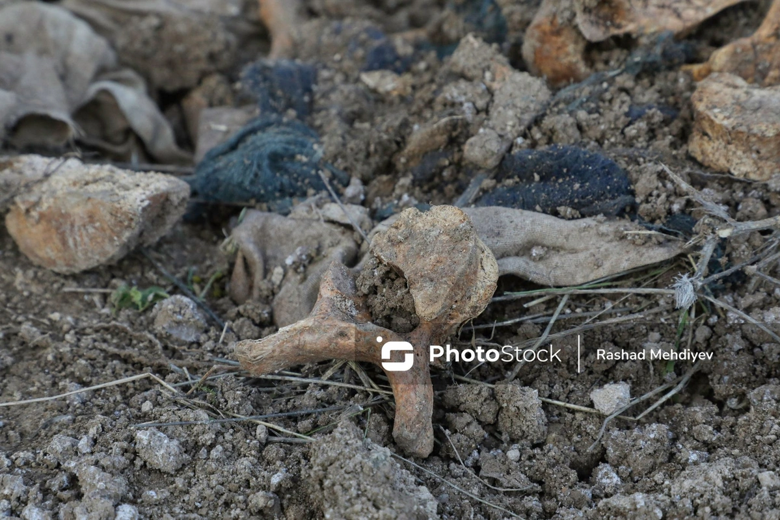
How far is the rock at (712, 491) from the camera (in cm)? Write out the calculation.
Edges: (670, 485), (756, 482)
Actual size ≈ 2.2 cm
Size in pixels = sqrt((756 - 670)^2 + (485 - 482)^2) = 86 px
Focal length ≈ 2010 px
Depth = focal length * actual size / size in pixels = 2010 * 2.2 / 86 = 51.4 cm
